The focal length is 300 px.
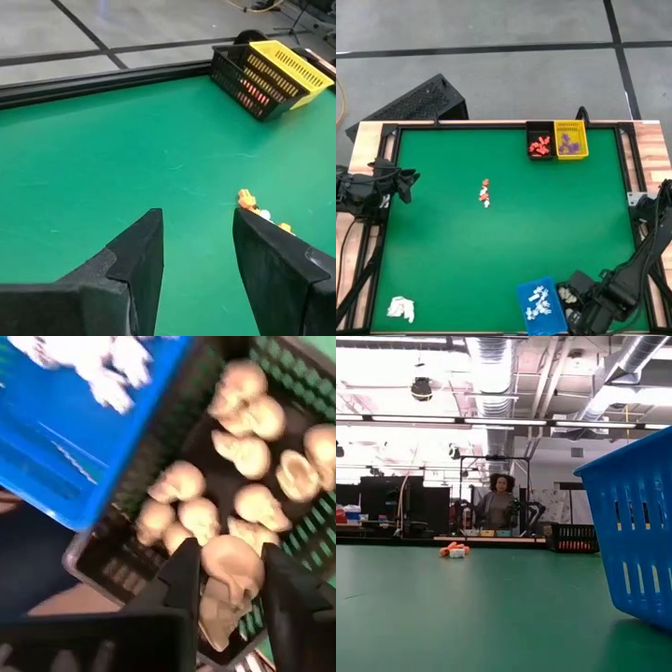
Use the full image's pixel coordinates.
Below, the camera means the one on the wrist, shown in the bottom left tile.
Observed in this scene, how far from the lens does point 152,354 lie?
0.558ft

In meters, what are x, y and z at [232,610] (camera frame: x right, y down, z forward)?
(0.020, 0.033, 0.091)

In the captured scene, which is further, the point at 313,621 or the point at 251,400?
the point at 251,400

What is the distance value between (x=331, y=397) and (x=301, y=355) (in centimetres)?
2.7

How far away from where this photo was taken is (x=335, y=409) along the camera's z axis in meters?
0.133

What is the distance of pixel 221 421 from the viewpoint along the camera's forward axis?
160 mm

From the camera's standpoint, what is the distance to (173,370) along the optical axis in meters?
0.124

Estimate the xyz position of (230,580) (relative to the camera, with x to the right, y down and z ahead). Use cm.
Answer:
(1.9, 2.3, 9.0)

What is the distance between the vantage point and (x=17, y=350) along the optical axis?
0.192m

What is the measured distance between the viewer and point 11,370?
197 millimetres

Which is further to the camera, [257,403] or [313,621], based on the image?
[257,403]

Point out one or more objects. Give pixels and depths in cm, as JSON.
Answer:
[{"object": "cream skull-shaped toy", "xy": [230, 580], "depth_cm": 9.0}]

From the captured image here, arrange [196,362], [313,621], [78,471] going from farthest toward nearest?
1. [78,471]
2. [196,362]
3. [313,621]

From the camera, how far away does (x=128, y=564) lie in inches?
7.45

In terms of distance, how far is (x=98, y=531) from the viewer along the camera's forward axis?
0.554ft

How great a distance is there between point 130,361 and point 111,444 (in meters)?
0.050

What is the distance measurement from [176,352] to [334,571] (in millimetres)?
119
